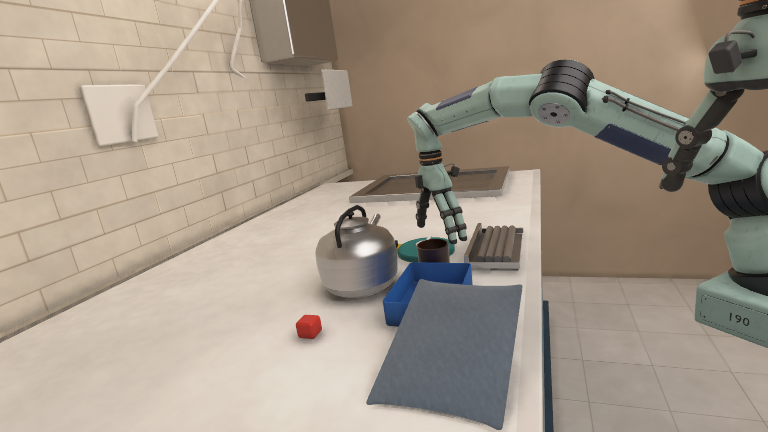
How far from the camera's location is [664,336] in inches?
86.11

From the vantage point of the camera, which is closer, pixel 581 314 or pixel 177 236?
pixel 177 236

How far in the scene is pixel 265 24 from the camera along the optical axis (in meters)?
2.23

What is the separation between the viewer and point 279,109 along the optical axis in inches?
96.64

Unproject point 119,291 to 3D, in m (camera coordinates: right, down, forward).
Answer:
(-0.846, 0.241, 1.358)

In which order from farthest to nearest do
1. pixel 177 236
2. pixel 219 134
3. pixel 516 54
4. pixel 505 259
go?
pixel 516 54
pixel 219 134
pixel 177 236
pixel 505 259

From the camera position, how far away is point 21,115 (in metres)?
1.23

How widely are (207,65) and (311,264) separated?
1164 mm

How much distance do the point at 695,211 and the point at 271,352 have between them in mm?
2763

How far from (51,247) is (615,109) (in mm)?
1554

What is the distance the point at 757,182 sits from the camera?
73.9 centimetres

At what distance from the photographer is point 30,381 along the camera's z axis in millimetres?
906

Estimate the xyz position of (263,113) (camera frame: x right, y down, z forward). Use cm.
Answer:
(-65.6, -55.8, 231.2)

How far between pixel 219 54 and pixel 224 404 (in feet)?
5.72

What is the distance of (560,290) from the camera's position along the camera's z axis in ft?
9.18

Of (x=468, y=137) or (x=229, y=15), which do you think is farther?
(x=468, y=137)

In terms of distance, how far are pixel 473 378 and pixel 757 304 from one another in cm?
51.3

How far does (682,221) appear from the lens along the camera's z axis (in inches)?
104.01

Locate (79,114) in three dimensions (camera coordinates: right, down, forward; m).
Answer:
(-0.996, -0.332, 1.389)

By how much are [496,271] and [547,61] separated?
199.5 cm

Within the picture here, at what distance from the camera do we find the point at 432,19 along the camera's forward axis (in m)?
2.78

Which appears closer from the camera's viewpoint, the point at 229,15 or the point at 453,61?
the point at 229,15

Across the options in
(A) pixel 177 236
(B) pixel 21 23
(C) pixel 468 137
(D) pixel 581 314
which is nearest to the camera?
(B) pixel 21 23
